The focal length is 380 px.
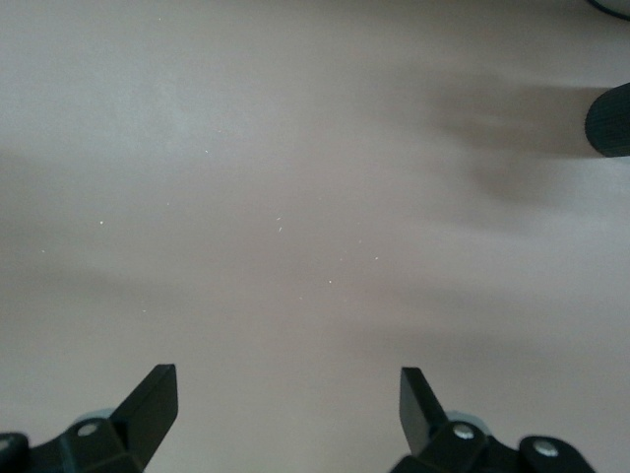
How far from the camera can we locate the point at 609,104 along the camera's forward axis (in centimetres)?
49.1

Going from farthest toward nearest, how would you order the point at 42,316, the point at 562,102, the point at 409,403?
the point at 42,316 > the point at 562,102 > the point at 409,403

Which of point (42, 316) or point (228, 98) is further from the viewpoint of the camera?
point (42, 316)

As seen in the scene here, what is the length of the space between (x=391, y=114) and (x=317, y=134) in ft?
0.36

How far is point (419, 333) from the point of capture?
581 millimetres

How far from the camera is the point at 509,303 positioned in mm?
573

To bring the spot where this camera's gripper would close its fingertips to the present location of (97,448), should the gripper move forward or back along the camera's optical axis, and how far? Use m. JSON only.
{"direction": "back", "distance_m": 0.065}

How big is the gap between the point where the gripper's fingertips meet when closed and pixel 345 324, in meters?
0.43

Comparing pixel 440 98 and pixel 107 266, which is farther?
pixel 107 266

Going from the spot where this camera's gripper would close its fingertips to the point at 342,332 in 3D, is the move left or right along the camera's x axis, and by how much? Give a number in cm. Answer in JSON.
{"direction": "right", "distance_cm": 4.8}

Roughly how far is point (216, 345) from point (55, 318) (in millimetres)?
253

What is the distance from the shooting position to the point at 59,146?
0.55 m

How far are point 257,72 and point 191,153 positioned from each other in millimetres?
149

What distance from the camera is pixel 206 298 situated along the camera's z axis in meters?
0.58

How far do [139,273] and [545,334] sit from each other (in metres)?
0.63

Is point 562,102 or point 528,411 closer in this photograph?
point 562,102

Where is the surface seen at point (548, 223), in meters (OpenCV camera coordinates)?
(0.340, -0.022, 0.556)

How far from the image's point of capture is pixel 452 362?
58.6 cm

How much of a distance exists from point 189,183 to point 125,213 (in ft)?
0.35

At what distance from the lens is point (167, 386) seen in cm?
14.2

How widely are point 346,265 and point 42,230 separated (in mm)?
461

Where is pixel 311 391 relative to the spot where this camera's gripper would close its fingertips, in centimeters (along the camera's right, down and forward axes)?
(0.1, 18.1, 43.2)

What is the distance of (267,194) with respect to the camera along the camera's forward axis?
0.56m

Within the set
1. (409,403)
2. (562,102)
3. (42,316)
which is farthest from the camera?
(42,316)

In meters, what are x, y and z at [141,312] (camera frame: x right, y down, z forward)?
(-0.271, 0.115, 0.583)

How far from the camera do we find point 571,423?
596 millimetres

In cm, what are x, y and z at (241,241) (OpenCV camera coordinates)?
(-11.3, 0.6, 56.7)
